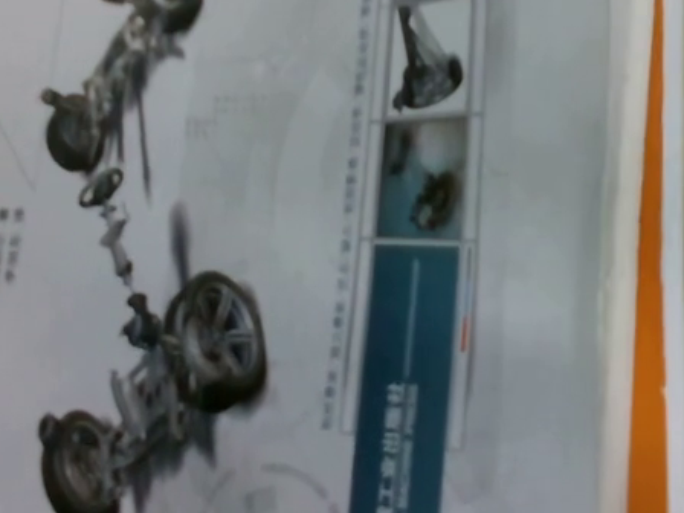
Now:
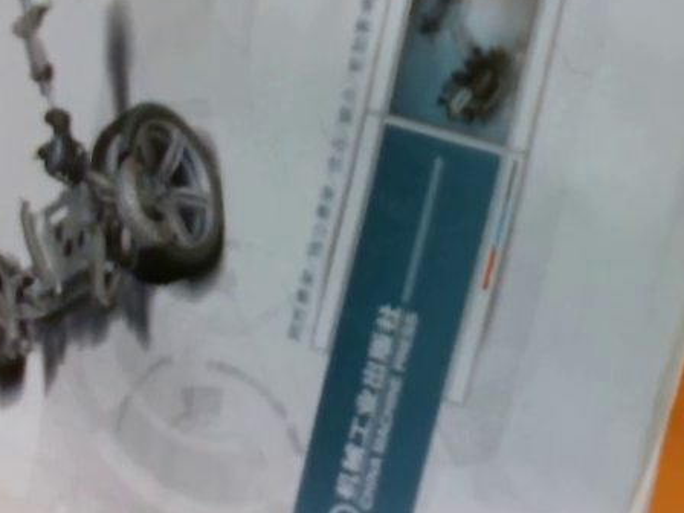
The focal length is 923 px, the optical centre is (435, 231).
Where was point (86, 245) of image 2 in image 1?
[162, 394]
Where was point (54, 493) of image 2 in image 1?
out of view
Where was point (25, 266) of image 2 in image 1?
[116, 423]
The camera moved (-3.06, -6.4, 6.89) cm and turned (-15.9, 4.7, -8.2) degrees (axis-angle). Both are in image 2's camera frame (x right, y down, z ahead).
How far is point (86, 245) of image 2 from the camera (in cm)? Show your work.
Same point in image 1: (162, 394)
Lens distortion: small
With the camera's turn undone = (162, 394) rotated by (15.9, -4.7, 8.2) degrees = (76, 90)
Disparity in y = 90 - 245 = -155 px
Pixels from centre = 90 - 231 = -141 px
Depth = (focal length * move down - pixels from centre * move ahead) / disparity = (923 * (-6.4) - (-141) * 6.89) / (-155) = (-5907.2 - (-971.49)) / (-155) = -4935.71 / (-155) = 31.8 cm
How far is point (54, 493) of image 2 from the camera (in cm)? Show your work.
Same point in image 1: out of view, so can't triangulate
Depth by eye ~ 33.7 cm
